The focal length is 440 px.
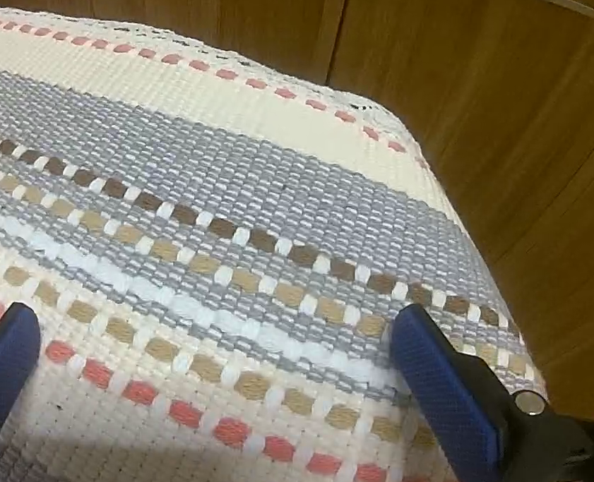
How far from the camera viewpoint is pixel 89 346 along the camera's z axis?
107 mm

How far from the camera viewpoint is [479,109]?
0.444 m

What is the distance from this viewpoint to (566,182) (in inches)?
23.82

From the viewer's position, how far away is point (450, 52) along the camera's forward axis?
1.214 ft

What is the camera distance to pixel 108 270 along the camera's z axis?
4.66 inches

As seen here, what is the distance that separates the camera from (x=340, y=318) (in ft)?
0.404

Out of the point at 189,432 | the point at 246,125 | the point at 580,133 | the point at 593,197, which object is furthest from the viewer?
the point at 593,197

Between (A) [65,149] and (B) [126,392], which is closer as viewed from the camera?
(B) [126,392]

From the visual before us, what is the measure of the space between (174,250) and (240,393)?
4.6 centimetres

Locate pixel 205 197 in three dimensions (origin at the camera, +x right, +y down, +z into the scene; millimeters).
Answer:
(-29, -14, 136)

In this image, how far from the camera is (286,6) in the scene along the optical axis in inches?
12.07

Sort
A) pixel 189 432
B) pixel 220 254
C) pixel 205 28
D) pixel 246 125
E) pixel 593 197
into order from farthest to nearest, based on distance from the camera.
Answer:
pixel 593 197
pixel 205 28
pixel 246 125
pixel 220 254
pixel 189 432

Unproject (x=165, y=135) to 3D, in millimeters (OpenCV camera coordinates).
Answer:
(-46, -38, 146)

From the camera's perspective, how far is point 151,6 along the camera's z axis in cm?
28.1

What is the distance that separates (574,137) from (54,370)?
63.8 cm

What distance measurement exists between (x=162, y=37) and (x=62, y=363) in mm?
147

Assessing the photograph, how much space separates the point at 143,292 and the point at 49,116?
86 millimetres

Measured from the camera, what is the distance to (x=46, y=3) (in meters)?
0.252

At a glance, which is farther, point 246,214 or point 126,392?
point 246,214

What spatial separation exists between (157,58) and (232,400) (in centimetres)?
14.1

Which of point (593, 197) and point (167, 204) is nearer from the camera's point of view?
point (167, 204)

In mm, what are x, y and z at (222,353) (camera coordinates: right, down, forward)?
(-19, 30, 113)

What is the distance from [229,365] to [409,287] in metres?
0.058
